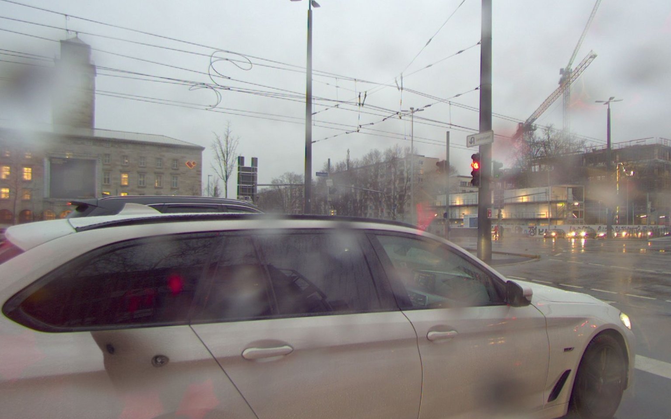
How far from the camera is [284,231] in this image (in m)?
2.23

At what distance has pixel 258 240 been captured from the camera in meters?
2.19

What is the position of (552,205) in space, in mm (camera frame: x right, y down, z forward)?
(37910, -633, 73832)

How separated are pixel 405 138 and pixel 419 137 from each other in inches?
18.6

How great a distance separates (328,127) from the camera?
23.1 metres

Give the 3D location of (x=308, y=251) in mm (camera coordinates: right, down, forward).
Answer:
(-142, 214, 2275)

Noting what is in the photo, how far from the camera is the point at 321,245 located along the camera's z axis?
2.36 m

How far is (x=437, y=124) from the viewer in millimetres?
14960

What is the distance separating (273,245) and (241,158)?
41763mm

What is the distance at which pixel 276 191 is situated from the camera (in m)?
2.30

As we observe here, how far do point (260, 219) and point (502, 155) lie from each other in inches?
539

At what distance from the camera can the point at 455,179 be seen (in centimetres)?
1499

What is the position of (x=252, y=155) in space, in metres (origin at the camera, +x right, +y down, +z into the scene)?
(-8.13, -5.13, 43.08)

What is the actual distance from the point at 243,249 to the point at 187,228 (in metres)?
0.29

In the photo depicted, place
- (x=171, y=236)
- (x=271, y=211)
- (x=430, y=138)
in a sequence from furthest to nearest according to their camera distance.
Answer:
(x=430, y=138), (x=271, y=211), (x=171, y=236)

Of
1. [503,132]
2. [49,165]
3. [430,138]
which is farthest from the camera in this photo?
[49,165]

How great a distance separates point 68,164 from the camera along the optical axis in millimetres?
47864

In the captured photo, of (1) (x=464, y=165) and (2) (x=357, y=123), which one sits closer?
(1) (x=464, y=165)

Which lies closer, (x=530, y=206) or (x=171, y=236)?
(x=171, y=236)

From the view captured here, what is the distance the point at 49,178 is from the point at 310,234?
5402cm

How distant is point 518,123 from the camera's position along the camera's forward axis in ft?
46.0

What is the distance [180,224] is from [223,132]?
2116cm

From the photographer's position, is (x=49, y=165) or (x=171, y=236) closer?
(x=171, y=236)
